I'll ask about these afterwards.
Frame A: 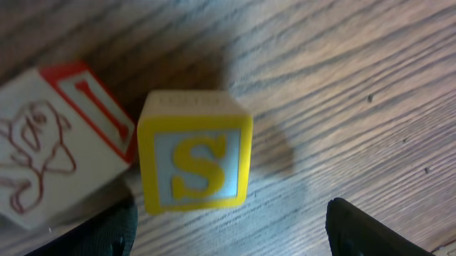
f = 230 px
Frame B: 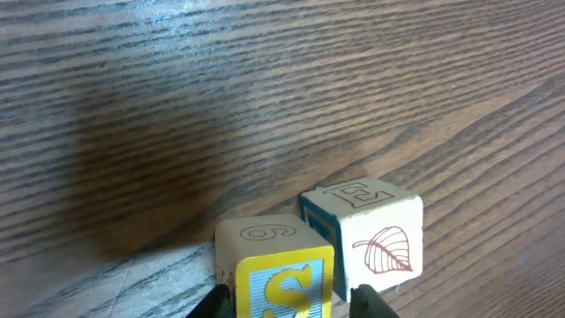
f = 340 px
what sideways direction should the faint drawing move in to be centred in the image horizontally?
left

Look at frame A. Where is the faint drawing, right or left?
left

